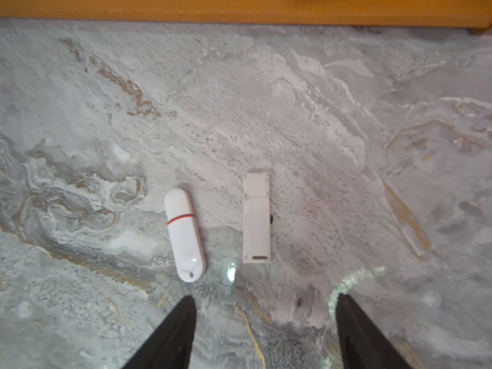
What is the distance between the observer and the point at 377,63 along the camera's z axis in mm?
167

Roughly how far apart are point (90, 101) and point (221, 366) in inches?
8.23

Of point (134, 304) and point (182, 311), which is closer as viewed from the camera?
point (182, 311)

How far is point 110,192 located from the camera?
176 mm

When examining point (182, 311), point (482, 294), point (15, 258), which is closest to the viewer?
point (182, 311)

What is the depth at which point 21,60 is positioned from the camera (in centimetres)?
21.3

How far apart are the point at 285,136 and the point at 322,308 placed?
110 millimetres

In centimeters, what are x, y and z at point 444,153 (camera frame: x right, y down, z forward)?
(13.9, -2.0, 14.7)

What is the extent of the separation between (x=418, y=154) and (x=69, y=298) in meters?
0.257

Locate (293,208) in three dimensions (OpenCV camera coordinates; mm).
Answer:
(33, 16, 154)

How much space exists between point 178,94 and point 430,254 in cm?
21.0

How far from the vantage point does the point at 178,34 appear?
0.197 metres

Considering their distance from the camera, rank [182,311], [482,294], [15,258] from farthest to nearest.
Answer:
1. [15,258]
2. [482,294]
3. [182,311]

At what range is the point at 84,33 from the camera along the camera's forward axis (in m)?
0.211

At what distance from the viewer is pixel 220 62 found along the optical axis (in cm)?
18.6

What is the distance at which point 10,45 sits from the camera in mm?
218

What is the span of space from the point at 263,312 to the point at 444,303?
0.368 ft

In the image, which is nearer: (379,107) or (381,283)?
(381,283)

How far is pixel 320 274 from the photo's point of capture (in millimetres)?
144

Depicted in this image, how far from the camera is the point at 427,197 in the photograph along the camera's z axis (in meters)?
0.143

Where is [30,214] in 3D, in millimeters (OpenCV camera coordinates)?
(-159, 20, 181)

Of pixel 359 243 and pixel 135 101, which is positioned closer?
pixel 359 243

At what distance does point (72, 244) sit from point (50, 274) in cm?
2.2
